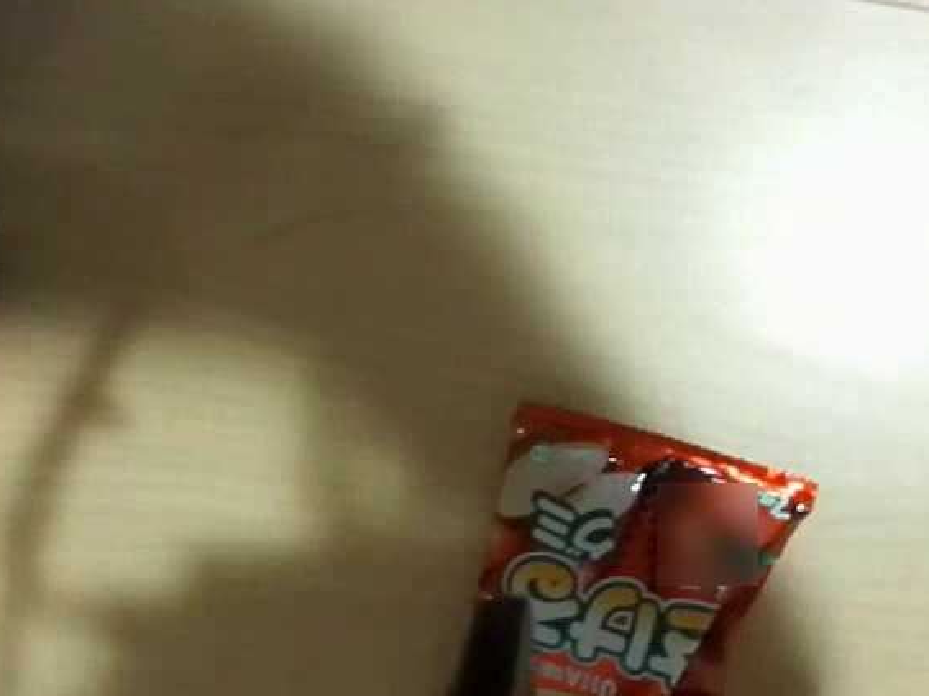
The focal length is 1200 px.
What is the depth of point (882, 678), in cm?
41.1
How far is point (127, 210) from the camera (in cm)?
40.0
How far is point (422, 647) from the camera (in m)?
0.41
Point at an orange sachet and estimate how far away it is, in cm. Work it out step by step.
Location: (621, 626)
Endpoints: (479, 582), (728, 656)
Apparent size = √((728 − 479)² + (656 − 582)²) = 260 px
Real size ≈ 8.8 cm
Depth = focal length × real size ÷ apparent size = 1200 × 8.8 ÷ 260 = 40.6 cm
